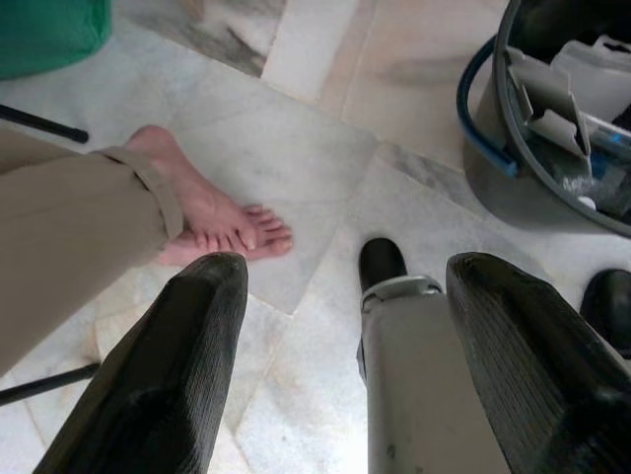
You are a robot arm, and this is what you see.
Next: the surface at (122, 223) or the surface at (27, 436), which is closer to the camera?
the surface at (122, 223)
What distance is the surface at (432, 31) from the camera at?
640 mm
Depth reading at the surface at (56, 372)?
710 mm
